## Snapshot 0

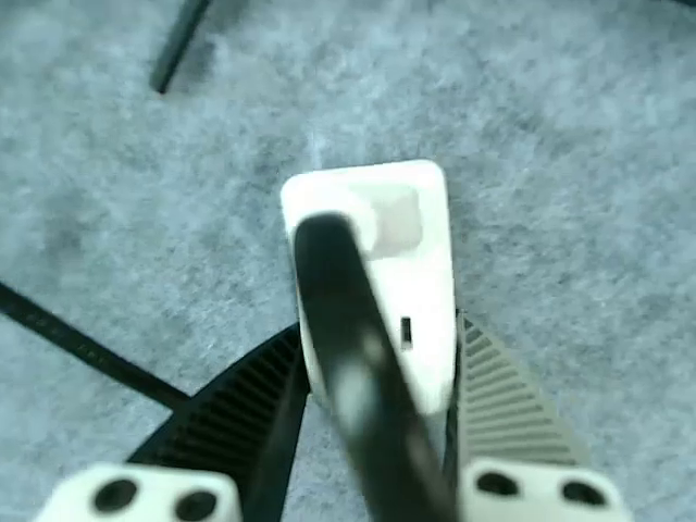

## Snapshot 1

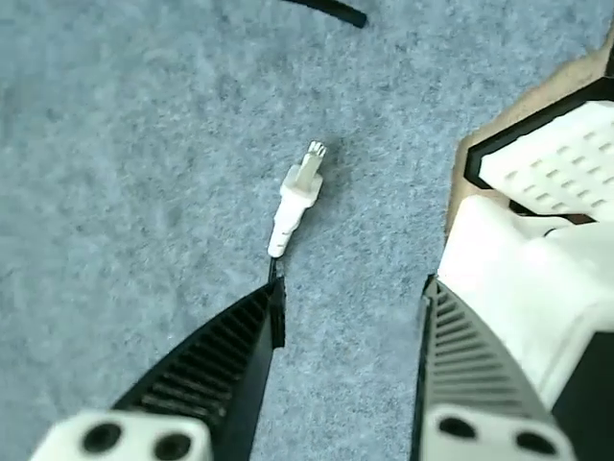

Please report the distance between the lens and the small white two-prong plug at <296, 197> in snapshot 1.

Around 16.8 centimetres.

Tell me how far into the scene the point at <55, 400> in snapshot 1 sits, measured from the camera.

It's roughly 23.3 centimetres from the lens.

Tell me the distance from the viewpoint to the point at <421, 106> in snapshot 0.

I'd say 9.7 centimetres.

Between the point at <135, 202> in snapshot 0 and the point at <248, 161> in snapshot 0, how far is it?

The distance is about 2.7 centimetres.

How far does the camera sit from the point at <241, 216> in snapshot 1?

Somewhere near 19.3 centimetres.

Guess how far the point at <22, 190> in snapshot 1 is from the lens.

Around 18.4 centimetres.

